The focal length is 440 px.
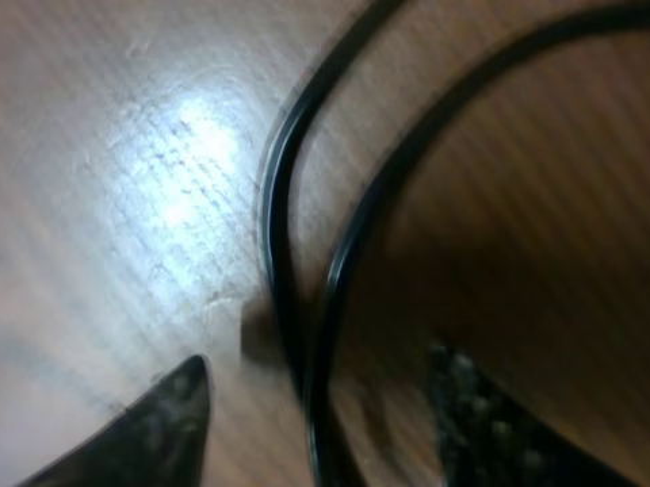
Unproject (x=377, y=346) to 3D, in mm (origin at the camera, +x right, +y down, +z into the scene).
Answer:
(11, 23, 97)

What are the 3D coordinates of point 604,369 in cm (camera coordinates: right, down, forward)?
(5.6, 2.5, 8.9)

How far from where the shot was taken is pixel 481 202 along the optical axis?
8.2 cm

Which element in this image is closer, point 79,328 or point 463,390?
point 463,390

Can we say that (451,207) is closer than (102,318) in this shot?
Yes

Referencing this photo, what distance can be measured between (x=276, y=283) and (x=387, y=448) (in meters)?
0.050

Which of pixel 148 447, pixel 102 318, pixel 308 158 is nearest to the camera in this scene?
pixel 148 447

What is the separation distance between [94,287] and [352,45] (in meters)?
0.083

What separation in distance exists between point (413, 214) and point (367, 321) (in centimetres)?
2.6

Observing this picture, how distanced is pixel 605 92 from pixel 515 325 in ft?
0.148

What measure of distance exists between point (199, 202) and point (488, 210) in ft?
0.190

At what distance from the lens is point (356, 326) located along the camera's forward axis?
0.096m

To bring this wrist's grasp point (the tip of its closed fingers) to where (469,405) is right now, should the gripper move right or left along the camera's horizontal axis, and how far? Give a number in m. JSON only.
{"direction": "right", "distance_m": 0.028}

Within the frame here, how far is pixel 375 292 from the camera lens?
0.303 ft

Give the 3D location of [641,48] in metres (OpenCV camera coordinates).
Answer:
(0.049, -0.030, 0.068)

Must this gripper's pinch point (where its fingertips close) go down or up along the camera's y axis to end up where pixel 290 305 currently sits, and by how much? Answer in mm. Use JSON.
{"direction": "up", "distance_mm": 21}

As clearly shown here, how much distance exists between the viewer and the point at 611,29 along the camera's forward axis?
68 millimetres

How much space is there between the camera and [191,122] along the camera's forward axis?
87 mm

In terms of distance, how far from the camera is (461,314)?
90 mm

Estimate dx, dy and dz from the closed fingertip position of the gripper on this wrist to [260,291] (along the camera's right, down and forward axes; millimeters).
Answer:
(-12, -24, 3)

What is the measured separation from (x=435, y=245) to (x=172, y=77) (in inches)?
2.40

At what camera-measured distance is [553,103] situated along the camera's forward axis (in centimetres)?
7.4

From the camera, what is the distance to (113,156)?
9.3 cm

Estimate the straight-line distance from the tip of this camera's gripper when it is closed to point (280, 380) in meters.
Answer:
0.014

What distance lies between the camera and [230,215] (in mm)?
93

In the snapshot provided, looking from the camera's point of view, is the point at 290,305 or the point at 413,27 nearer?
the point at 413,27

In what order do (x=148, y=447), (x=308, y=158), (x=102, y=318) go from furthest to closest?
1. (x=102, y=318)
2. (x=308, y=158)
3. (x=148, y=447)
